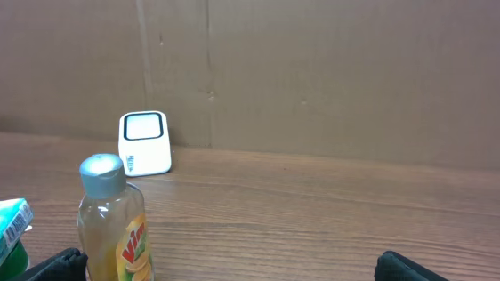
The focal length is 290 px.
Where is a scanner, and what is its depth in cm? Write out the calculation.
Position in the image: (145, 142)
Opposite edges: (118, 146), (169, 141)
Apparent size = sqrt((169 - 118)^2 + (146 - 141)^2) = 51 px
True size: about 8.8 cm
Depth = focal length * true size / apparent size = 290 * 8.8 / 51 = 50.0 cm
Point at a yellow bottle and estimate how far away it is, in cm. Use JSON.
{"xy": [116, 240], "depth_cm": 22.6}
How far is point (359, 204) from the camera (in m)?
0.455
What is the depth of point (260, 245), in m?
0.370
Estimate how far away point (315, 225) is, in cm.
40.9
